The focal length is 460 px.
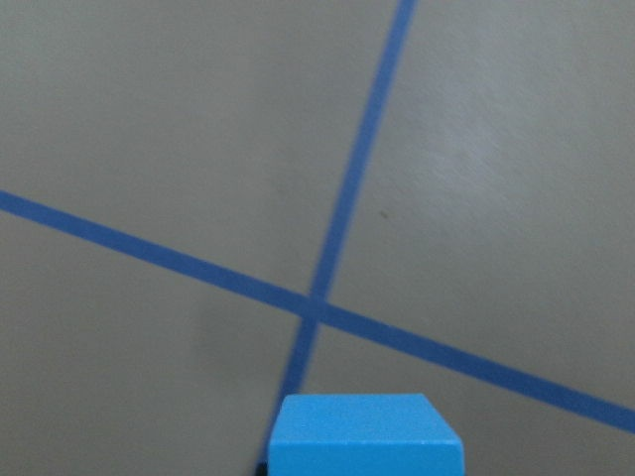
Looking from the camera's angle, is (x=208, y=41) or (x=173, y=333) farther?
(x=208, y=41)

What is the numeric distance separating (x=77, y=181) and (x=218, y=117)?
0.272 feet

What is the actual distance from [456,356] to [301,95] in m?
0.157

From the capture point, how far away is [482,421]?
215 millimetres

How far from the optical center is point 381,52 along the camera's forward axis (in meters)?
0.253

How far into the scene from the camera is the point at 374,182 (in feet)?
0.782

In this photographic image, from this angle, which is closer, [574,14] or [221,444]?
[221,444]

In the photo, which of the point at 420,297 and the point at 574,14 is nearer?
the point at 420,297

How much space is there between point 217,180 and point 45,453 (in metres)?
0.158

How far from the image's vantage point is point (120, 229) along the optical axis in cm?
23.9

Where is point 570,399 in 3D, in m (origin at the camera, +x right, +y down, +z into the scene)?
(0.119, 0.077, 0.216)

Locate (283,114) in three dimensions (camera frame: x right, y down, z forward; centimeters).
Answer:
(-1.9, -6.6, 24.7)

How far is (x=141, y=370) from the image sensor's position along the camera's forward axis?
8.88 inches

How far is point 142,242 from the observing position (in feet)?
0.779

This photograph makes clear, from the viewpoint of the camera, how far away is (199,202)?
0.239 m

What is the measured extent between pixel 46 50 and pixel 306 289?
0.203m

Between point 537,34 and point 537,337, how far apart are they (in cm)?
16.5

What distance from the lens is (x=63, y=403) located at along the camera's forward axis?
225mm

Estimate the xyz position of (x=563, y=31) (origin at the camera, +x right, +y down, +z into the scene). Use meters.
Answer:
(0.136, -0.114, 0.253)

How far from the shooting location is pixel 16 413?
0.225 meters

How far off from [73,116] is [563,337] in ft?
0.920
